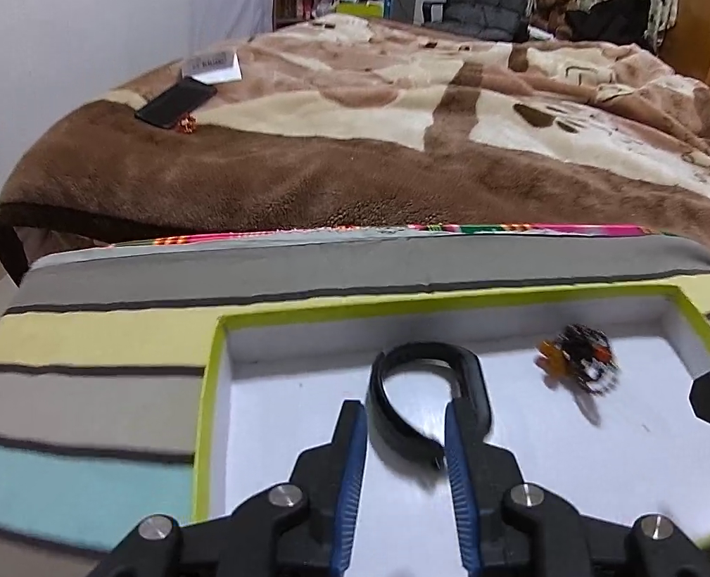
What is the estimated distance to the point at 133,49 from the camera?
1.333 metres

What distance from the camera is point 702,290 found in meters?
0.267

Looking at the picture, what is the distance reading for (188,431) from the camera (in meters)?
0.190

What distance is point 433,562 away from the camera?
0.144 metres

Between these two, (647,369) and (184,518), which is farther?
(647,369)

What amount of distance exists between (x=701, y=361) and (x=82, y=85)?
1.712m

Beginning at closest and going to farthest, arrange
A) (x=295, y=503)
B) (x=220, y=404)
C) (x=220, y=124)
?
(x=295, y=503)
(x=220, y=404)
(x=220, y=124)

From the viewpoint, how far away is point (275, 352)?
21.4 centimetres

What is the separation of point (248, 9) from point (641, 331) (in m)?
2.361

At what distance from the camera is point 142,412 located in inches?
7.70

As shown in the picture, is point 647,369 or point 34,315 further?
point 34,315

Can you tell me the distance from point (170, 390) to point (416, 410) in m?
0.126

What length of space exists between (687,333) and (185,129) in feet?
2.207

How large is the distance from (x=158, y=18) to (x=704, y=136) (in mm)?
1943

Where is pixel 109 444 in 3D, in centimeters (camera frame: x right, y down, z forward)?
(-12.4, 7.5, 18.0)

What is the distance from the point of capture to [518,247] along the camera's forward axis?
0.293 m

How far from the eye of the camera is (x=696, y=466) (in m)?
0.161

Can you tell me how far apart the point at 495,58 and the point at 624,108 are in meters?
0.367

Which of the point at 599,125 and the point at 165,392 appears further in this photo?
the point at 599,125

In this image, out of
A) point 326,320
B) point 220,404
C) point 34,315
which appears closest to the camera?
point 220,404

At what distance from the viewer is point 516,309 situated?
8.67 inches

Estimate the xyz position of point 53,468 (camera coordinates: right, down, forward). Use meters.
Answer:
(-0.155, 0.087, 0.165)

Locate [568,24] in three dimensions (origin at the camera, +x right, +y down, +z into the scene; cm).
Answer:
(102.2, -134.6, 167.9)
